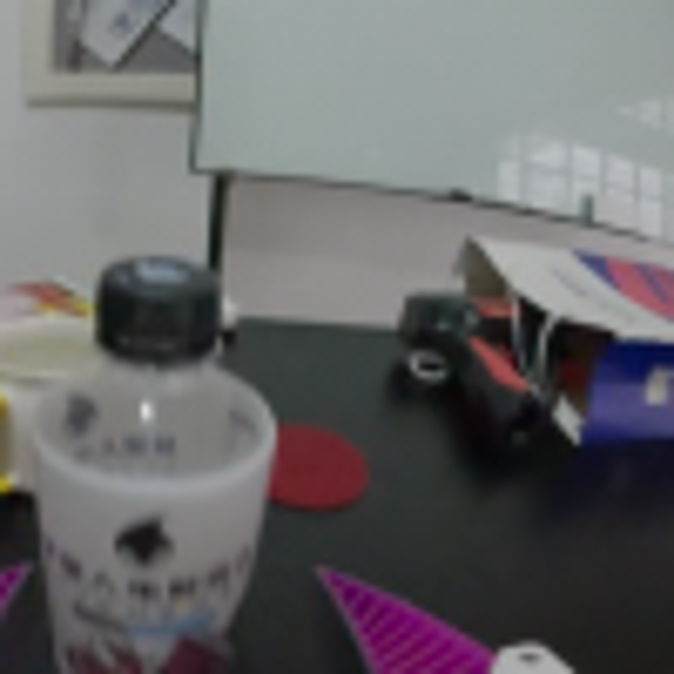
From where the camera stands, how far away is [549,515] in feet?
1.280

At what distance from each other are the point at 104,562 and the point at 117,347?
0.053 meters

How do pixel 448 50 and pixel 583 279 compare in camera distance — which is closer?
pixel 583 279

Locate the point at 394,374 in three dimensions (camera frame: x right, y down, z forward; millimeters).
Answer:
(56, 34, 558)

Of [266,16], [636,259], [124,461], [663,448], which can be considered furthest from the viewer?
[636,259]

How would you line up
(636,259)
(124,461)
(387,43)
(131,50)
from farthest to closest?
(636,259) → (131,50) → (387,43) → (124,461)

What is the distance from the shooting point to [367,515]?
36.0 cm

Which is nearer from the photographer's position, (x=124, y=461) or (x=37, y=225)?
(x=124, y=461)

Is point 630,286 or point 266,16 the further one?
point 266,16

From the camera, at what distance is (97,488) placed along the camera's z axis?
119 millimetres

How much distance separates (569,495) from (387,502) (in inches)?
6.14

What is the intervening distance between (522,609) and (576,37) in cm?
96.5

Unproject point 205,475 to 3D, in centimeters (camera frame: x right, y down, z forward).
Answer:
(-2.9, 3.1, 12.8)

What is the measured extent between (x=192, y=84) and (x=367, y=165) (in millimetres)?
504

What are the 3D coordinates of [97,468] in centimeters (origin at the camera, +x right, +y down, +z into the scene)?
(-5.2, 2.9, 12.0)

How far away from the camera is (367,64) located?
32.78 inches

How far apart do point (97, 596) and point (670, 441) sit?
0.582 meters

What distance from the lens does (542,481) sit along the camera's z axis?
0.430 meters

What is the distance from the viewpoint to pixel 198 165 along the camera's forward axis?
0.819 meters

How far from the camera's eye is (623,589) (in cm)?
32.7

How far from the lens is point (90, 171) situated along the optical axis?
1172mm

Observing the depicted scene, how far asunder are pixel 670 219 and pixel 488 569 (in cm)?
102.1

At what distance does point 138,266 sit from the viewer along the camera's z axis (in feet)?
0.438
